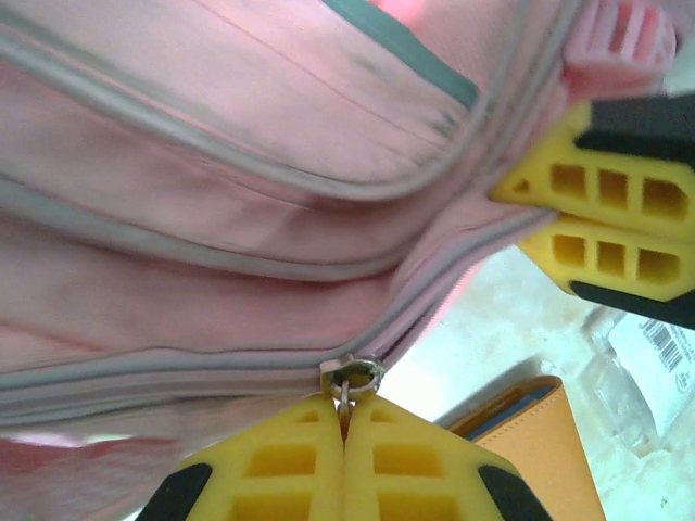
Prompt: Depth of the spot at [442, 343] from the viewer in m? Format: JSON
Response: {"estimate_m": 0.199}

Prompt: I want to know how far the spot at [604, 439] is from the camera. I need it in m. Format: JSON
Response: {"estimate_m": 0.234}

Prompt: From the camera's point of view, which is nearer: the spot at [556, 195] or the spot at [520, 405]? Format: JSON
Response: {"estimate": "spot at [556, 195]"}

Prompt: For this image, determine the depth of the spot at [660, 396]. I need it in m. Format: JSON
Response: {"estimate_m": 0.238}

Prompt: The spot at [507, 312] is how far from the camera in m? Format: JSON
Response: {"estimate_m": 0.212}

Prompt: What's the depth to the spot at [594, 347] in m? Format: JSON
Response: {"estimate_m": 0.231}

